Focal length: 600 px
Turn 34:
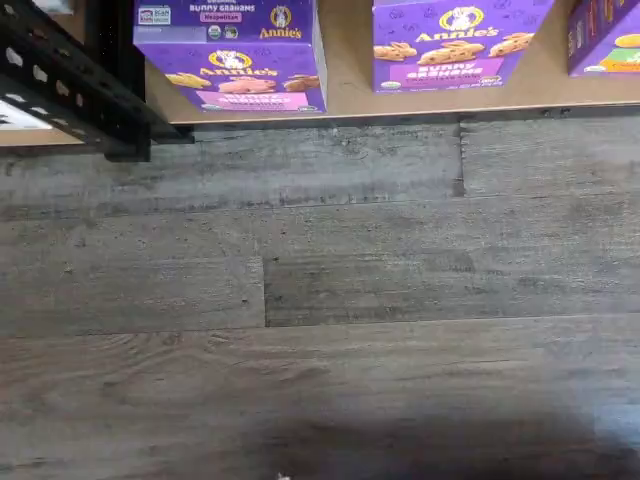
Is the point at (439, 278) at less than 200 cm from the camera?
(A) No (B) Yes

(B) Yes

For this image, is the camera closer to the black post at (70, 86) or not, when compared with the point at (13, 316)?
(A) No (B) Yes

(B) Yes

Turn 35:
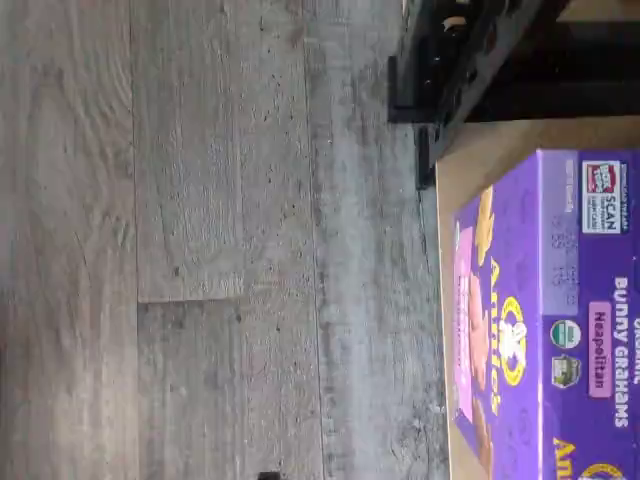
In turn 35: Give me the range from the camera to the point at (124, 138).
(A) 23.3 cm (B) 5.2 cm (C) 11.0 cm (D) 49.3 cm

(D) 49.3 cm

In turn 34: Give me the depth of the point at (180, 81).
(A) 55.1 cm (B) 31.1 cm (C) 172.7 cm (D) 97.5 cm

(A) 55.1 cm

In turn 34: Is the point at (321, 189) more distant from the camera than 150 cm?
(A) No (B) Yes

(A) No

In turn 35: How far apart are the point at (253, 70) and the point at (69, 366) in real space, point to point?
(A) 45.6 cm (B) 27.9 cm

(B) 27.9 cm

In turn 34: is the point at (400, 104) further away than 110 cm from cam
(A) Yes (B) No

(B) No

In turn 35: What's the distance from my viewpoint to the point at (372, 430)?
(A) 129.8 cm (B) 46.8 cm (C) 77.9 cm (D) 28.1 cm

(B) 46.8 cm

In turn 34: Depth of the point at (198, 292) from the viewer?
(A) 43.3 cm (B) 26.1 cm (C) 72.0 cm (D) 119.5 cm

(C) 72.0 cm

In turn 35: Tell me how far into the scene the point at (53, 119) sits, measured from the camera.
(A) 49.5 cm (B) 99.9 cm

(A) 49.5 cm

